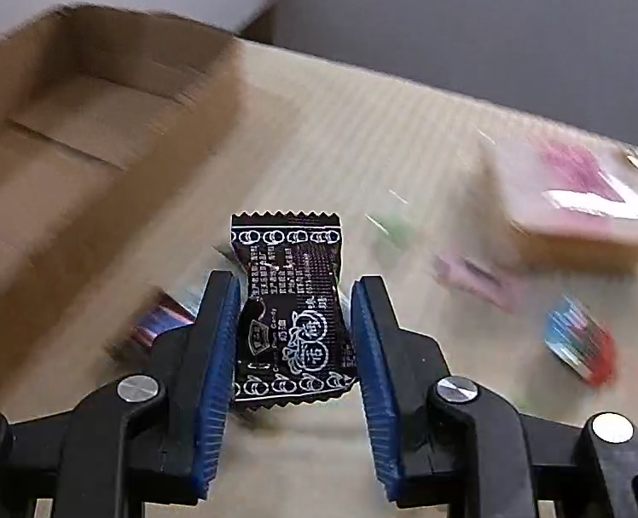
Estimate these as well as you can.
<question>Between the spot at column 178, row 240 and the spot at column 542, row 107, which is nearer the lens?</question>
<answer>The spot at column 178, row 240</answer>
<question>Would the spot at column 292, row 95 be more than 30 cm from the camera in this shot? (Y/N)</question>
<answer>Y</answer>
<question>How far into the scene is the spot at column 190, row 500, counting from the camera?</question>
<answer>About 7.1 cm</answer>
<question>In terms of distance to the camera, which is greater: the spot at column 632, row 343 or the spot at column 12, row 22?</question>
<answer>The spot at column 12, row 22</answer>
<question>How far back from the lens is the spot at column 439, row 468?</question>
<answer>About 7.3 cm</answer>
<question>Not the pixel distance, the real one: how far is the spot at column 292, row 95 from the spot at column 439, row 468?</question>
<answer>About 33.5 cm</answer>
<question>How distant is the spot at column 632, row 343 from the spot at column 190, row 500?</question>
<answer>About 25.7 cm</answer>
